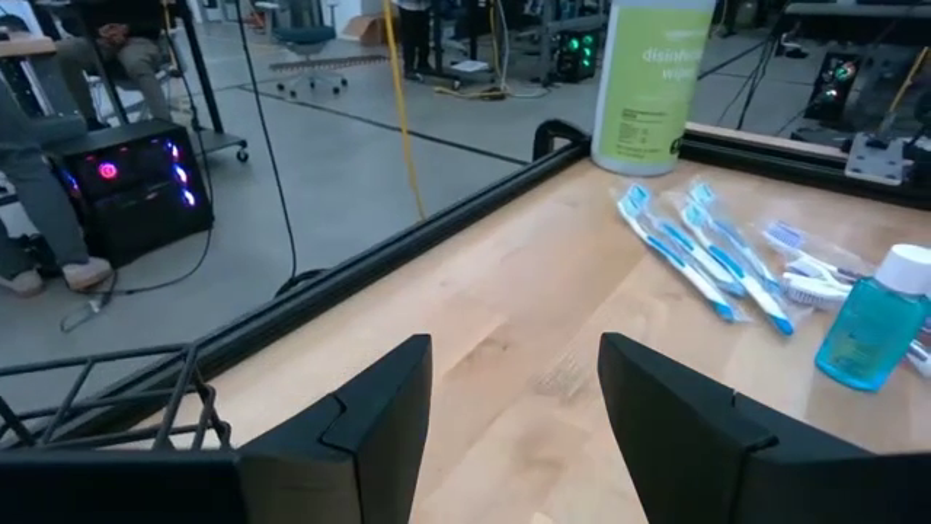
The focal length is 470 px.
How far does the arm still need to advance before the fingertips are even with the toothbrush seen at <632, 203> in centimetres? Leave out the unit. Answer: 37.4
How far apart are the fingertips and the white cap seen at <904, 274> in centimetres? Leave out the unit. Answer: 26.2
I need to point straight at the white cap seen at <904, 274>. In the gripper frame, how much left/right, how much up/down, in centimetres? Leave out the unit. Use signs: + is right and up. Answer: +22.1, -3.4
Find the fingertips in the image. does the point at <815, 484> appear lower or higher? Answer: lower
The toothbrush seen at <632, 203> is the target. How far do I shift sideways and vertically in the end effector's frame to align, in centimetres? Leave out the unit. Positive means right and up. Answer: +15.3, -4.7
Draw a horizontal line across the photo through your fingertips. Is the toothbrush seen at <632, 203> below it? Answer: no
